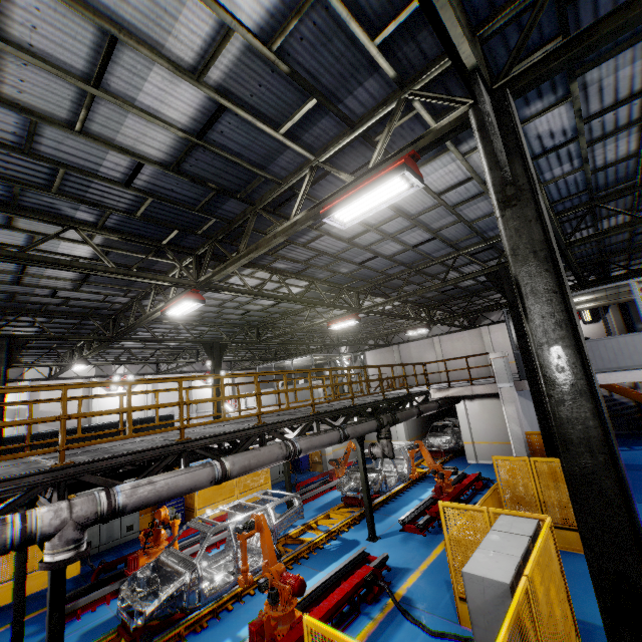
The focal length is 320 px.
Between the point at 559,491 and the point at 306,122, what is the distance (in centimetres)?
1080

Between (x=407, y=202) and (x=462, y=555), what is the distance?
7903 mm

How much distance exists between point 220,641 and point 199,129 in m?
9.95

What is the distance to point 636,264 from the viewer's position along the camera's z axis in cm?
1673

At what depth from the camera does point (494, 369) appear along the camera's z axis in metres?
13.4

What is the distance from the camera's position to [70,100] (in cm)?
444

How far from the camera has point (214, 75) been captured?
14.3ft

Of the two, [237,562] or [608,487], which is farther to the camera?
[237,562]

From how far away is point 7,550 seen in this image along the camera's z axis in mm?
4258

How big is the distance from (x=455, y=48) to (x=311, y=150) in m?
3.17

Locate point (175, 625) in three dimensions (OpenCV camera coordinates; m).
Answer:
(-3.20, 6.67, 7.03)

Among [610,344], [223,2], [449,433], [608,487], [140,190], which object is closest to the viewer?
[608,487]

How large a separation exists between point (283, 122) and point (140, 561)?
12264 millimetres

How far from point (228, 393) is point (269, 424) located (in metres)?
27.2

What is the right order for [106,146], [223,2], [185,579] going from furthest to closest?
[185,579]
[106,146]
[223,2]

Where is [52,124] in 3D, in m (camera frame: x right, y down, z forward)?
(-3.91, -2.86, 4.68)

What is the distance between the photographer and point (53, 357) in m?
21.1

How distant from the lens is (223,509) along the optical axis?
938 centimetres

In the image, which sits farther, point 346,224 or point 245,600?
point 245,600

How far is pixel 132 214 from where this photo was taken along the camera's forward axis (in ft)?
23.3

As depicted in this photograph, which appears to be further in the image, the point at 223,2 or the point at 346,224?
the point at 346,224

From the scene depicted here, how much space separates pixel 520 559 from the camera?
178 inches

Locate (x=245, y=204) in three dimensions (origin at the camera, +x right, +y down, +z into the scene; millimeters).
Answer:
(-1724, -2661, 7309)
